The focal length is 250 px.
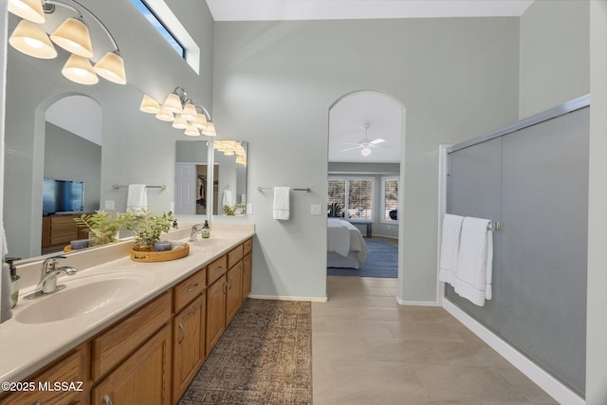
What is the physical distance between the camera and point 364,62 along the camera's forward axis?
2822 mm

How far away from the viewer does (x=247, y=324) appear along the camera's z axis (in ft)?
7.40

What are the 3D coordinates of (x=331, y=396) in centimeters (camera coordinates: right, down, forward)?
(17, 115, 149)

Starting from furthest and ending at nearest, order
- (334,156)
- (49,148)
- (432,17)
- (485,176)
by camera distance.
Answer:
(334,156), (432,17), (485,176), (49,148)

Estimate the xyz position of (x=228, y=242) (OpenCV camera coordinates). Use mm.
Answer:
(-664, 351, 2215)

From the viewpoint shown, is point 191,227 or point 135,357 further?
point 191,227

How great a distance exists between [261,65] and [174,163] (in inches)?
58.6

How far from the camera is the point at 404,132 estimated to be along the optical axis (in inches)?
111

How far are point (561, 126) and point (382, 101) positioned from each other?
265cm

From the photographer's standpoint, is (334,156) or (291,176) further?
(334,156)

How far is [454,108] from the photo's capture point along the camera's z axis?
2.77m

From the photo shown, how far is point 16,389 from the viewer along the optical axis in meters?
0.61

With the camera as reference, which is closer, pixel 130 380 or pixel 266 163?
pixel 130 380

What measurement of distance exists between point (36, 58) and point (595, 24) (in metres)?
2.06

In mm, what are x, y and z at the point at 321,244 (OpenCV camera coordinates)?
(208, 468, 2822)

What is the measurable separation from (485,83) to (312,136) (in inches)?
77.6

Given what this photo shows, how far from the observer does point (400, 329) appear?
2260 millimetres

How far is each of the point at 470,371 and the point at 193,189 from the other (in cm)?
279

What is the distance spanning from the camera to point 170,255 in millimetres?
1568

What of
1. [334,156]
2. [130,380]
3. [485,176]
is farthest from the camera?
[334,156]

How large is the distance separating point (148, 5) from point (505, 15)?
3.55m

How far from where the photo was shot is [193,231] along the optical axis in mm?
2359

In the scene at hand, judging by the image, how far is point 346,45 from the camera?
2.83m
